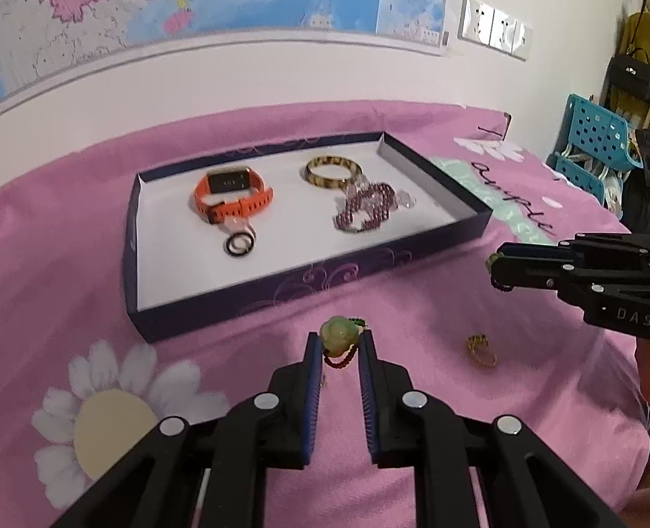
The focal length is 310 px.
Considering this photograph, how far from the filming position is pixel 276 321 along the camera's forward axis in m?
0.193

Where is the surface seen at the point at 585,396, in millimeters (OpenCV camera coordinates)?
(184, 96, 148)

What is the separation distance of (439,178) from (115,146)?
390mm

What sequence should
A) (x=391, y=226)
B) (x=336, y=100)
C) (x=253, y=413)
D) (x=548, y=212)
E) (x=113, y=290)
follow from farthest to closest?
1. (x=336, y=100)
2. (x=548, y=212)
3. (x=391, y=226)
4. (x=113, y=290)
5. (x=253, y=413)

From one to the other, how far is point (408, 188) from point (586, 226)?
10.46 inches

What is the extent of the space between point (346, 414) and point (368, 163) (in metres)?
0.291

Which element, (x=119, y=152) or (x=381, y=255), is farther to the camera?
(x=119, y=152)

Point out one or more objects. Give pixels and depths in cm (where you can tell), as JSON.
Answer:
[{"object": "pale green pendant", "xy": [336, 336], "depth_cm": 12.9}, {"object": "dark ring", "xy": [239, 244]}, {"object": "navy tray", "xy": [285, 284], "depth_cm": 19.0}, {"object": "bangle", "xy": [334, 171]}, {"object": "orange watch", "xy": [233, 193]}, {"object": "gold ring", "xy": [480, 349]}]

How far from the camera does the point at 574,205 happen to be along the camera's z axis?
0.351 m

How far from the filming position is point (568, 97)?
64.7cm

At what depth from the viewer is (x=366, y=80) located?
418 millimetres

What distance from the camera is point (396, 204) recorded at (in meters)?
0.288

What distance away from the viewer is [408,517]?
109 millimetres

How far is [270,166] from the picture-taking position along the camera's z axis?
32.6 cm

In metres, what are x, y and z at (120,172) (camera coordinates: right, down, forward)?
(-0.260, -0.114, 0.319)

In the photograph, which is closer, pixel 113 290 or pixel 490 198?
pixel 113 290

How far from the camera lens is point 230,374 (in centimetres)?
16.4

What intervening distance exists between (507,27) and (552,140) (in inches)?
20.02
